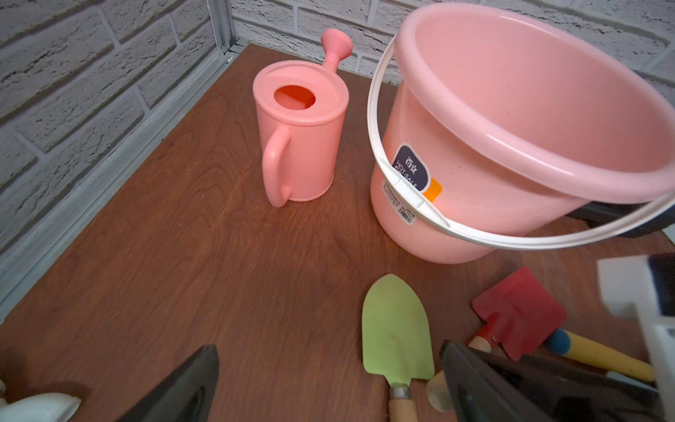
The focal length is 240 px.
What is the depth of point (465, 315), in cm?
26.5
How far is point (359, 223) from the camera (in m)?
0.305
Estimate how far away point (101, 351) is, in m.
0.207
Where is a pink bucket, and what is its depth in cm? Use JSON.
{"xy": [528, 129], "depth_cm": 25.5}
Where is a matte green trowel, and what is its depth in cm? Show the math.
Location: (394, 324)
Endpoints: (362, 352), (431, 344)
Span in the image = sqrt((431 - 362)^2 + (352 - 344)^2) = 69 px
Real span: about 7.3 cm
Distance = focal length * real span / span in the image = 240 * 7.3 / 69 = 25.4 cm
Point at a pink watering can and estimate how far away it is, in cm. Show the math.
Location: (301, 94)
Endpoints: (257, 114), (343, 120)
Span in the image = sqrt((343 - 257)^2 + (120 - 114)^2) = 86 px
Real span: about 8.3 cm
Distance = focal length * real span / span in the image = 240 * 8.3 / 86 = 23.2 cm
